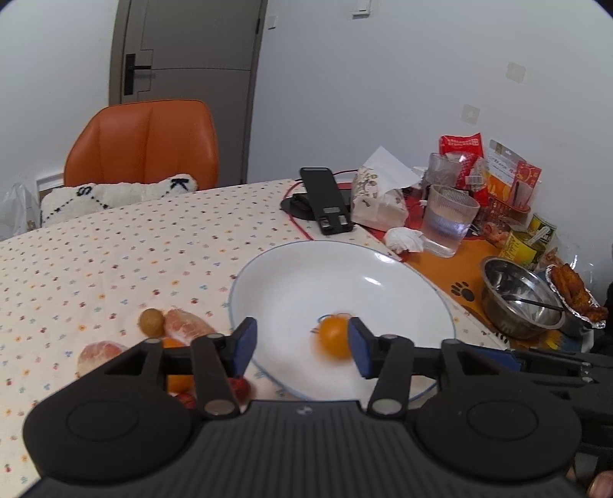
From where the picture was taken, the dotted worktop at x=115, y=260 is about 30.2 centimetres away.
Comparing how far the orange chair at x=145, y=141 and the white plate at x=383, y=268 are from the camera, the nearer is the white plate.
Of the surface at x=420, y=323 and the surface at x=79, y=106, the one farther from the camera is the surface at x=79, y=106.
